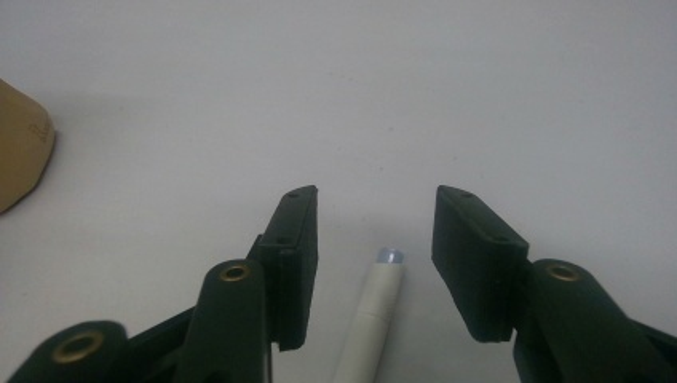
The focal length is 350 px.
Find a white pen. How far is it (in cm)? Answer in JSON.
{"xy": [363, 347], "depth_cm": 12.3}
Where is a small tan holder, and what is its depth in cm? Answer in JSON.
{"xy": [26, 131], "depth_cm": 18.8}
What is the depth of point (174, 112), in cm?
22.0
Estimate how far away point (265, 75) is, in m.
0.233
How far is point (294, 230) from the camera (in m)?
0.077
